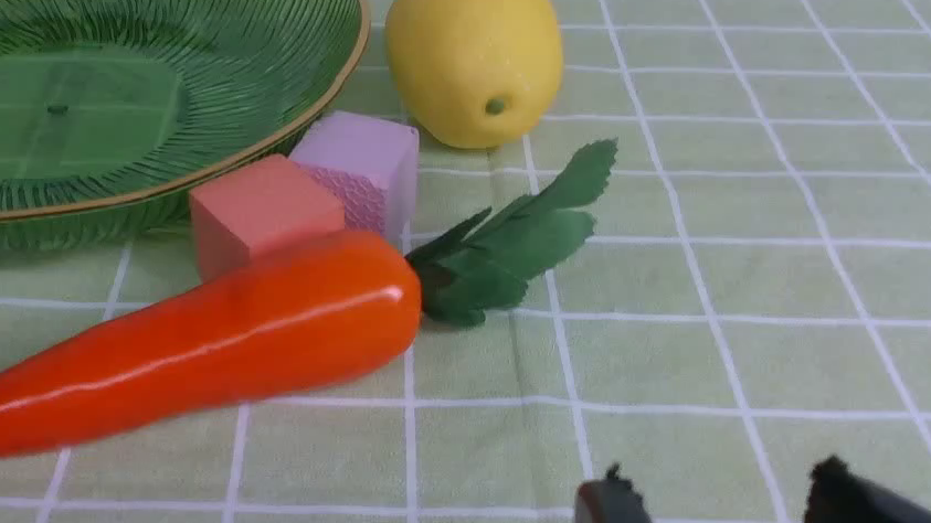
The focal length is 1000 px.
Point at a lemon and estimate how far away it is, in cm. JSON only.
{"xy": [473, 43], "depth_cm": 34.6}
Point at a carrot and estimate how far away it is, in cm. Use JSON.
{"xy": [306, 319], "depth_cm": 27.0}
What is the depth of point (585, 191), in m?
0.272
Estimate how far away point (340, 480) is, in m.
0.269
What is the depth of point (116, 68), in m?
0.432
